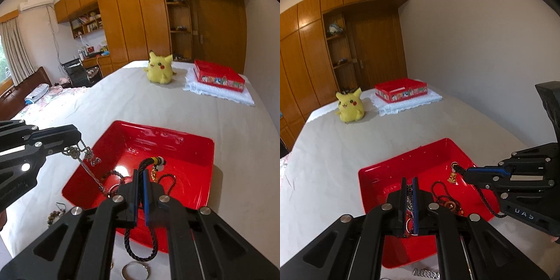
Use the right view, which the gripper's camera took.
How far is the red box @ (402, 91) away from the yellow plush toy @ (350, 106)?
0.273 metres

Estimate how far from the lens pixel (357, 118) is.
0.581 metres

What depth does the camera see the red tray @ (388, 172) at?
0.329 metres

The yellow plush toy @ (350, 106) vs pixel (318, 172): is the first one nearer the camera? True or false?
False

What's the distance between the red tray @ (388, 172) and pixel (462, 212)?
0.211 metres

